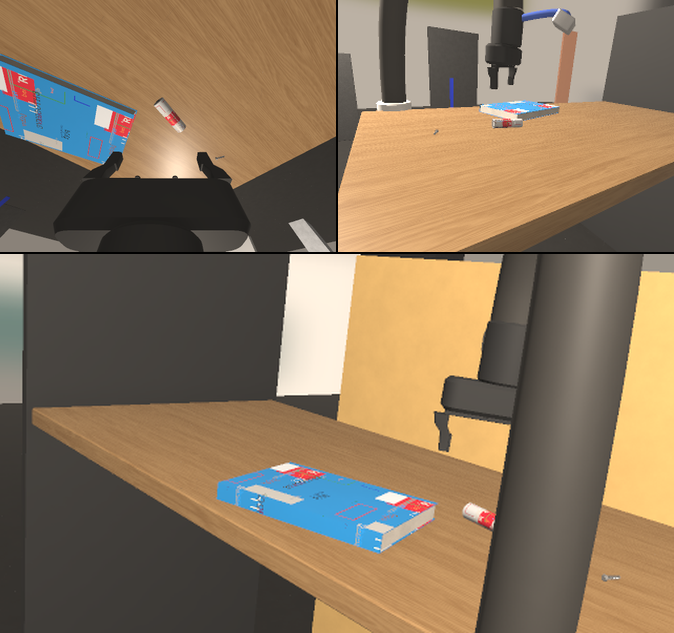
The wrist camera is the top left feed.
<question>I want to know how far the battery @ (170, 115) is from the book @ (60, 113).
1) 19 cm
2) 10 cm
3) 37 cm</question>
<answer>1)</answer>
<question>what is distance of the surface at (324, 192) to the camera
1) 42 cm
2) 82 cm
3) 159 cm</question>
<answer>3)</answer>
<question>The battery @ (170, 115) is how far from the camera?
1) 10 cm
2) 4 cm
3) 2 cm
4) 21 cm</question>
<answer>4)</answer>
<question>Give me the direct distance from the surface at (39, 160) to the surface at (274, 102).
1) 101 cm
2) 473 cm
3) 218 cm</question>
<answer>3)</answer>
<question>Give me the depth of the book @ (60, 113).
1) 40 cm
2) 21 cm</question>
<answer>2)</answer>
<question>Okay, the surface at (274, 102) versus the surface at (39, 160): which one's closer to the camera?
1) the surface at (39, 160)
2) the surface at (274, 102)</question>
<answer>2)</answer>
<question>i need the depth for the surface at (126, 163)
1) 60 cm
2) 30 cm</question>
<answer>2)</answer>
